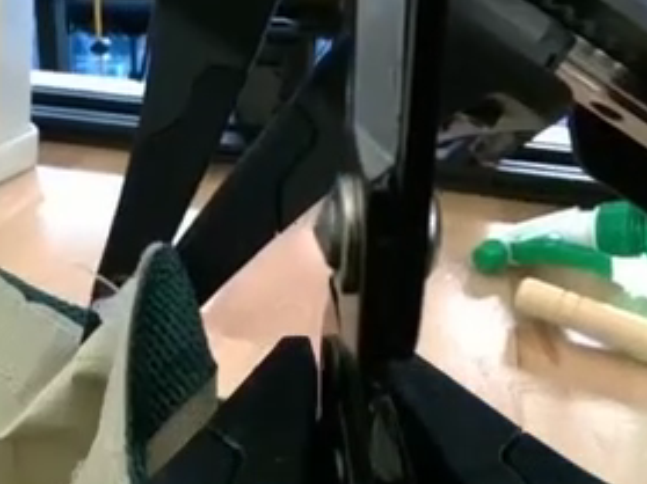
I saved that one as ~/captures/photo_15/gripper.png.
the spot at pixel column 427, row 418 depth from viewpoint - 3.1 inches
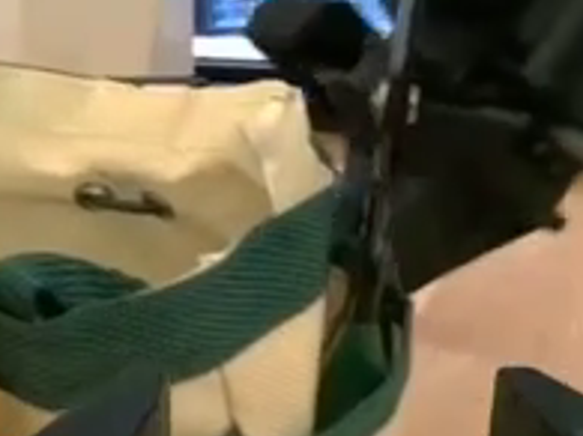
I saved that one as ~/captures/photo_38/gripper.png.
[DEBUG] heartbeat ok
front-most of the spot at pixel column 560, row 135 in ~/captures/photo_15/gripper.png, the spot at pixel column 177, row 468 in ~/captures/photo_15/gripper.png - the spot at pixel column 177, row 468 in ~/captures/photo_15/gripper.png
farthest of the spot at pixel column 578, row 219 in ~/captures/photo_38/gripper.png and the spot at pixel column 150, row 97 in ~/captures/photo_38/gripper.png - the spot at pixel column 578, row 219 in ~/captures/photo_38/gripper.png
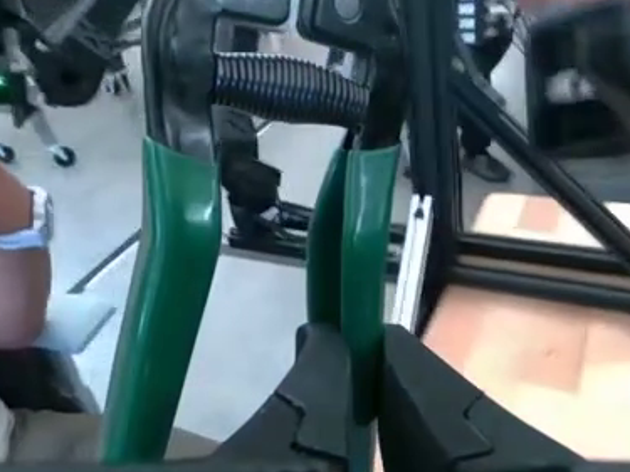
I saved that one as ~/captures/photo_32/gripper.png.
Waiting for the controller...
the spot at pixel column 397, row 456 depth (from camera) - 3.2 inches
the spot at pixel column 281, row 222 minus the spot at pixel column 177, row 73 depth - 23.5 inches
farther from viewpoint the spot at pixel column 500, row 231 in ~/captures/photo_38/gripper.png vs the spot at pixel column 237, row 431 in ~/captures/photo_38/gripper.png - the spot at pixel column 500, row 231 in ~/captures/photo_38/gripper.png
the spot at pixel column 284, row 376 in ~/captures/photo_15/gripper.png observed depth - 3.5 inches
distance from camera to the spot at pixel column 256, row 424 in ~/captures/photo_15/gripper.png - 2.9 inches
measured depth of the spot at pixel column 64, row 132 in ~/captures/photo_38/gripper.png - 10.1 inches
